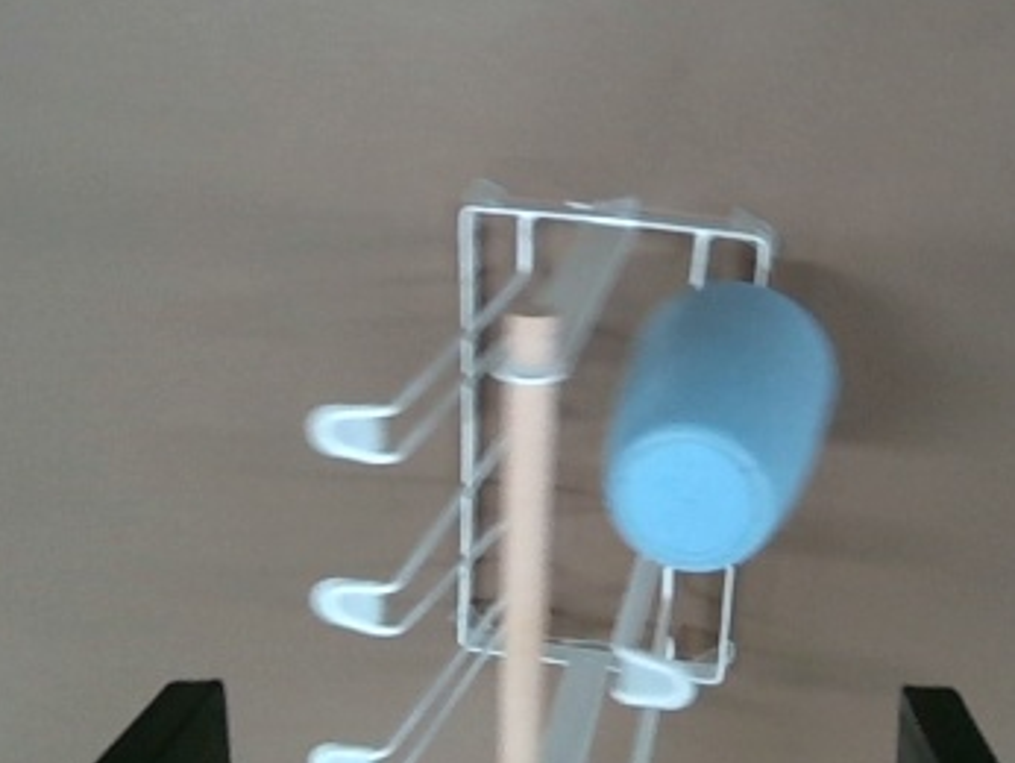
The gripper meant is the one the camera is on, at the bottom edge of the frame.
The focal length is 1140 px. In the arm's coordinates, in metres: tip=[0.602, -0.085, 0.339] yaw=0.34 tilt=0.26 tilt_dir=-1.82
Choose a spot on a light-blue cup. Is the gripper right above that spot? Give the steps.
Light-blue cup: pixel (731, 382)
Where the gripper would land: (724, 232)
Error right in the image ≈ 0.012 m
Error up in the image ≈ -0.021 m
Image right, in the arm's axes = (cos(yaw), sin(yaw)) = (cos(0.34), sin(0.34)) = (0.943, 0.333)
Image up, in the arm's axes = (-sin(yaw), cos(yaw)) = (-0.333, 0.943)
Move = error right * image right + error up * image up = 0.012 * (0.943, 0.333) + (-0.021) * (-0.333, 0.943) = (0.018, -0.016) m
Target = tip + move = (0.602, -0.085) + (0.018, -0.016) = (0.620, -0.101) m
Length of the move = sqrt(0.018^2 + (-0.016)^2) = 0.024 m
Lined up (within 0.02 m)? 0.024 >= 0.02, so no
